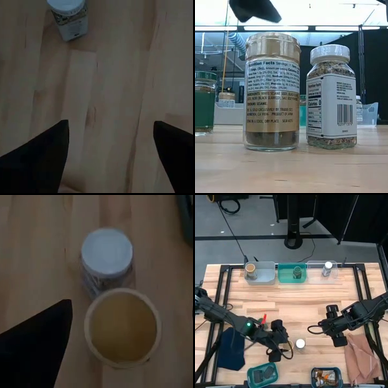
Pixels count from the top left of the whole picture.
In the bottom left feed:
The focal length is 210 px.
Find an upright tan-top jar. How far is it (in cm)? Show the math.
Location: (122, 326)
Endpoints: (110, 289), (135, 365)
Apparent size = sqrt((135 - 110)^2 + (365 - 289)^2) = 80 px
Physical size ≈ 5.7 cm
Depth = focal length * physical size / apparent size = 210 * 5.7 / 80 = 15.0 cm
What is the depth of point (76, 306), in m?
0.268
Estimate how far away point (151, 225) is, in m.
0.324
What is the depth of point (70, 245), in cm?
30.0
